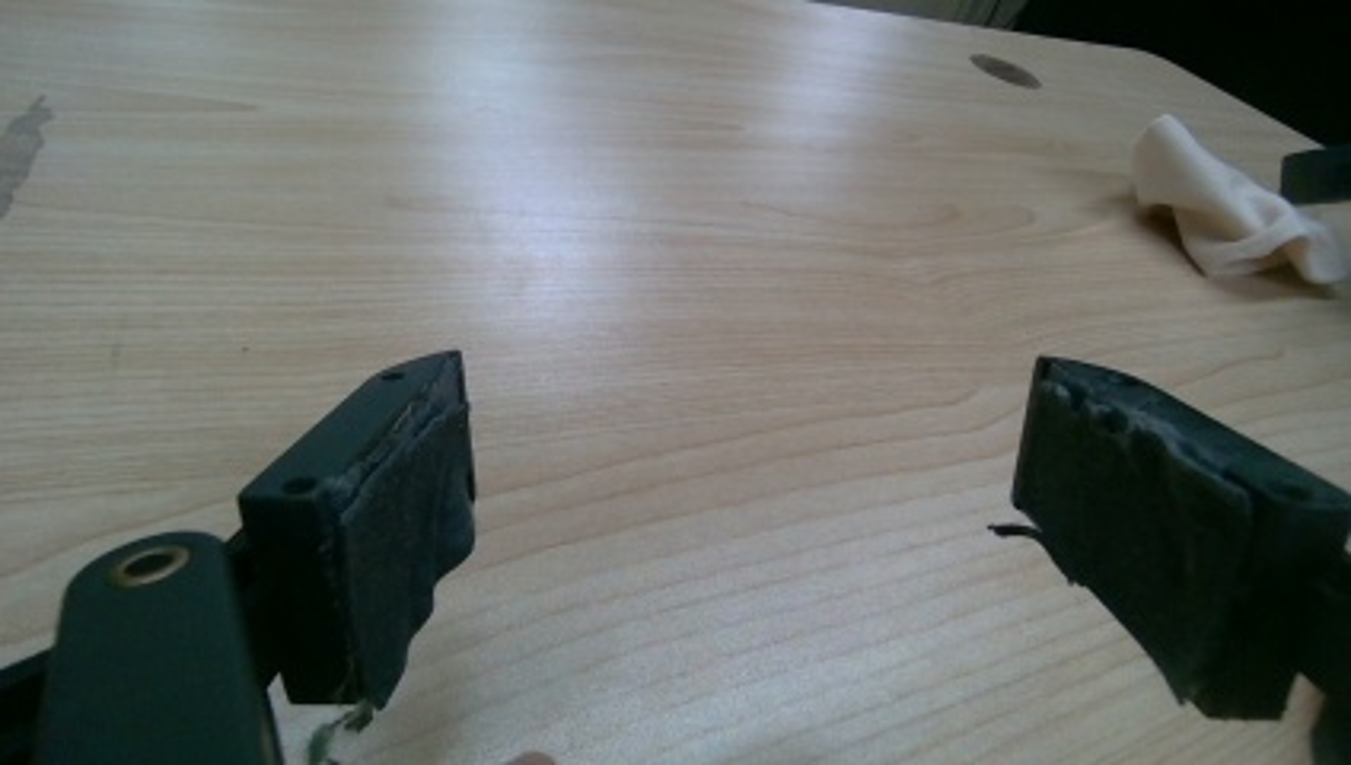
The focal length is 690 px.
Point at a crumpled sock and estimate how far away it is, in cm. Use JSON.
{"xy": [1231, 205], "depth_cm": 29.1}
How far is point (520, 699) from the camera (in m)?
0.113
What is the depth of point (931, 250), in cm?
25.2
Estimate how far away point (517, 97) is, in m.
0.261
